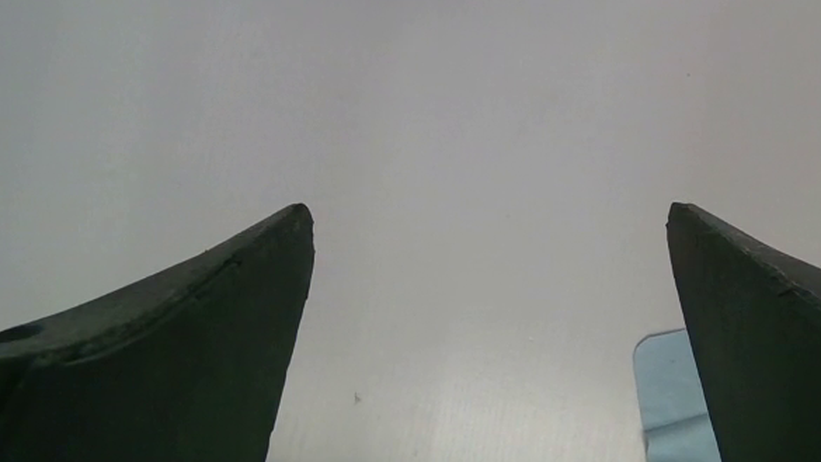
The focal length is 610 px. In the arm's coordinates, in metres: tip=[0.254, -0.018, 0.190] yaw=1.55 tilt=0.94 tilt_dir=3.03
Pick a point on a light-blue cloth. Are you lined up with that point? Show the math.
Light-blue cloth: at (678, 430)
Going straight down, the gripper lands at: (453, 197)
Offset right in the image ≈ 0.127 m
Offset up in the image ≈ -0.133 m
Image right, in the arm's axes = (cos(yaw), sin(yaw)) = (cos(1.55), sin(1.55)) = (0.021, 1.000)
Image up, in the arm's axes = (-sin(yaw), cos(yaw)) = (-1.000, 0.021)
Move = offset right · image right + offset up · image up = 0.127 · (0.021, 1.000) + (-0.133) · (-1.000, 0.021) = (0.136, 0.124) m
New position = tip + move = (0.254, -0.018) + (0.136, 0.124) = (0.390, 0.106) m
Length of the move = √(0.136² + 0.124²) = 0.184 m
Lined up (within 0.02 m)? 0.184 ≥ 0.02, so no
